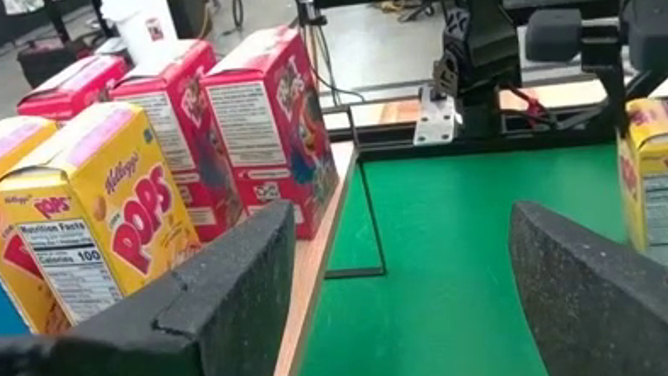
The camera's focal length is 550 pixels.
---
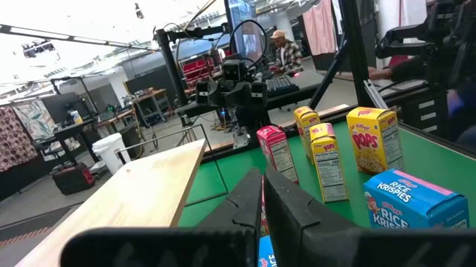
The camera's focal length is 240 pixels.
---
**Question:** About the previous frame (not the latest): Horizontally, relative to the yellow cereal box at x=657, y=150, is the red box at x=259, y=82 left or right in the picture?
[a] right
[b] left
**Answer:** b

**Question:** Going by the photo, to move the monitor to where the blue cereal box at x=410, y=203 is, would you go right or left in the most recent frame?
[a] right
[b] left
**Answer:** a

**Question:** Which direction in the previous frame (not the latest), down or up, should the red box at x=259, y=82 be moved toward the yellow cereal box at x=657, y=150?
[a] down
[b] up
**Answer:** a

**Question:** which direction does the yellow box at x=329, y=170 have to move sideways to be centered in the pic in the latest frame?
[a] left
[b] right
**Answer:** a

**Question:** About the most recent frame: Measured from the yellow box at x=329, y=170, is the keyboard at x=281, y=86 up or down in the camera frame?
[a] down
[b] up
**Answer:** b

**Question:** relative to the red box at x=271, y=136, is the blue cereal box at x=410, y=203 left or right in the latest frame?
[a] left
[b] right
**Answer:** b

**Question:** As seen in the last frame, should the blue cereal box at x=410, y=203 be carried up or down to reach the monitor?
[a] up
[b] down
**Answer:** a

